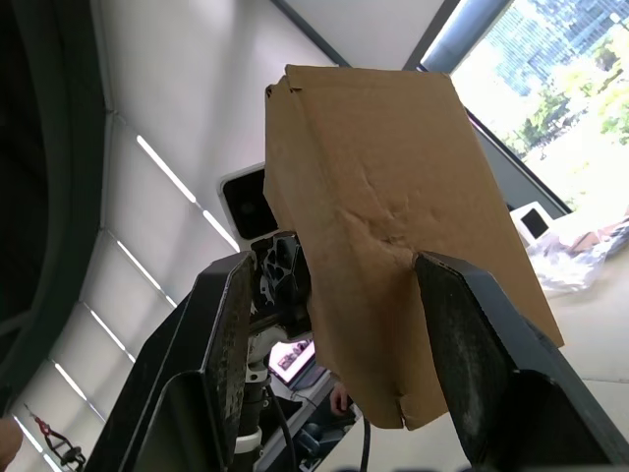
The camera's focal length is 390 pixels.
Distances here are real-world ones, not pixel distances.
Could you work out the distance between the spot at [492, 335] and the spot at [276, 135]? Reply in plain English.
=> A straight line from the spot at [492, 335] to the spot at [276, 135] would be 8.6 centimetres long.
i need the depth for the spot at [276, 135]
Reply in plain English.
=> In camera coordinates, the spot at [276, 135] has a depth of 12.1 centimetres.
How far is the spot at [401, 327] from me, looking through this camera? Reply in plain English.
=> The distance from the camera to the spot at [401, 327] is 9.8 centimetres.
